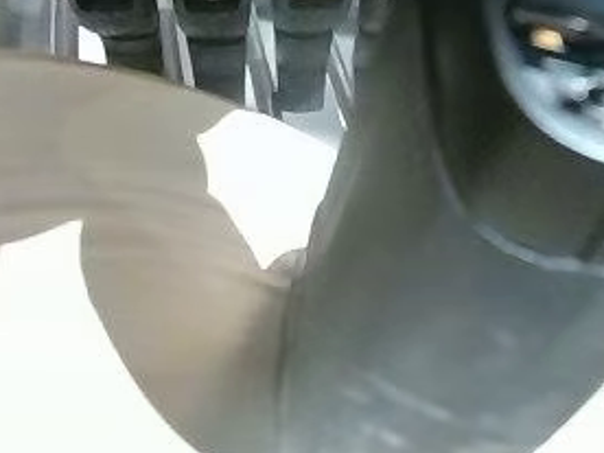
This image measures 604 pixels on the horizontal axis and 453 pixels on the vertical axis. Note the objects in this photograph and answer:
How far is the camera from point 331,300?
0.08 metres

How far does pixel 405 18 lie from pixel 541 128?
0.055 feet

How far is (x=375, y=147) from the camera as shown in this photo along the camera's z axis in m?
0.06

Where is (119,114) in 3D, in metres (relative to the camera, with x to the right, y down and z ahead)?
(-0.031, -0.019, 0.110)

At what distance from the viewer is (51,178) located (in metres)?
0.11

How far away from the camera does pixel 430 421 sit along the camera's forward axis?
0.08 metres

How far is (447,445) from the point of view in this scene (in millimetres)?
80

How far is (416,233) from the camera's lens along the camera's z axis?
62 millimetres

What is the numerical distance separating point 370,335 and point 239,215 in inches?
1.94

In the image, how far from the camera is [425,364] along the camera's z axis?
0.07 meters

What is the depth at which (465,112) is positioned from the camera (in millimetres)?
54

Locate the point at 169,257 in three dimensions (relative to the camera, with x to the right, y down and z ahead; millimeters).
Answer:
(-23, 5, 114)

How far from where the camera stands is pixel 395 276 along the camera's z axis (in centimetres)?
6.7

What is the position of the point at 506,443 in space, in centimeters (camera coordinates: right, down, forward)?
(2.3, 2.4, 7.7)
